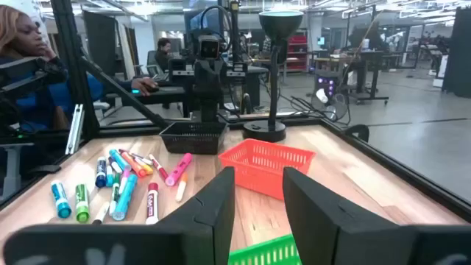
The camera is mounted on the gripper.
Which direction, left or right, do you sweep the red marker at (160, 169) to get it closer to the gripper, as the camera sees it?
A: right B: left
Answer:
A
Suppose the yellow-green marker at (81, 188) is pushed on its left side, camera view. Does it slide toward the pink marker at (172, 179)?
A: no B: yes
Answer:
B
Does moving the red marker at (160, 169) to the image centre require decreasing its x-coordinate?
A: yes B: no
Answer:
B
Which direction, right or left from the camera's perspective, does the pink marker at (172, 179) travel if someone pushes it directly away from the yellow-green marker at (81, 188)?
A: left B: right
Answer:
B
